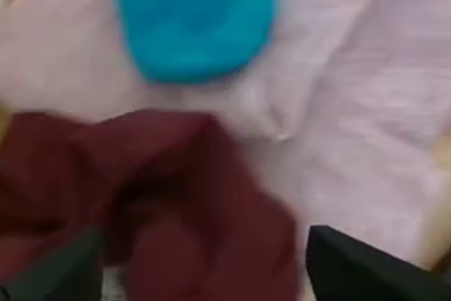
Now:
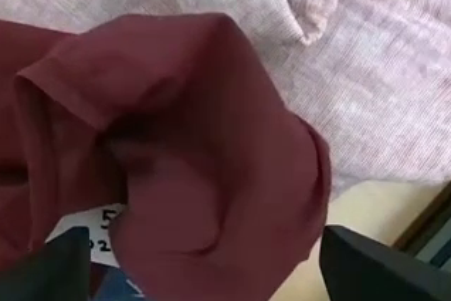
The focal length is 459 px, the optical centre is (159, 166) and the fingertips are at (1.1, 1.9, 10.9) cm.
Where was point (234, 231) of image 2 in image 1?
[218, 269]
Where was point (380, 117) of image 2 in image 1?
[347, 204]
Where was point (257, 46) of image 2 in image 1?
[241, 141]
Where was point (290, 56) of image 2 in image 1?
[271, 152]
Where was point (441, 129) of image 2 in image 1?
[400, 218]
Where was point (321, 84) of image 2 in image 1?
[297, 175]
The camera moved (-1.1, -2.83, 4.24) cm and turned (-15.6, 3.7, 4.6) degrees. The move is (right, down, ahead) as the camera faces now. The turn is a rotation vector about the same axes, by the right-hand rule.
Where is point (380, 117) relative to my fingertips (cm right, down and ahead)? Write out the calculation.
Match in image 1: (347, 204)
Lens distortion: small
Without the rotation = (347, 204) rotated by (15.6, -3.7, -4.6) degrees = (314, 64)
Shift in x = 314 - 380 = -66 px
Pixels from centre = 314 - 159 = 155 px
Depth = (focal length × move right - pixels from centre × move ahead) / shift = (459 × (-1.1) - 155 × 4.24) / (-66) = (-504.9 - 657.2) / (-66) = -1162.1 / (-66) = 17.6 cm
Right of the camera = (x - centre x) × depth / focal length = (380 - 159) × 17.6 / 459 = 8.5 cm
Down from the camera = (y - centre y) × depth / focal length = (117 - 166) × 17.6 / 459 = -1.9 cm
From the fingertips = (right, down, depth) - fingertips = (8.5, -1.9, 17.6) - (1.1, 1.9, 10.9) = (7.4, -3.8, 6.7) cm
Between the fingers? no
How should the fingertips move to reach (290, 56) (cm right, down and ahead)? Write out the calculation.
Match in image 1: (271, 152)
Lens distortion: small
Without the rotation = (271, 152) rotated by (15.6, -3.7, -4.6) degrees = (238, 16)
Shift in x = 238 - 290 = -52 px
Pixels from centre = 238 - 159 = 79 px
Depth = (focal length × move right - pixels from centre × move ahead) / shift = (459 × (-1.1) - 79 × 4.24) / (-52) = (-504.9 - 334.96) / (-52) = -839.86 / (-52) = 16.2 cm
Right of the camera = (x - centre x) × depth / focal length = (290 - 159) × 16.2 / 459 = 4.6 cm
Down from the camera = (y - centre y) × depth / focal length = (56 - 166) × 16.2 / 459 = -3.9 cm
From the fingertips = (right, down, depth) - fingertips = (4.6, -3.9, 16.2) - (1.1, 1.9, 10.9) = (3.5, -5.8, 5.3) cm
Between the fingers? no
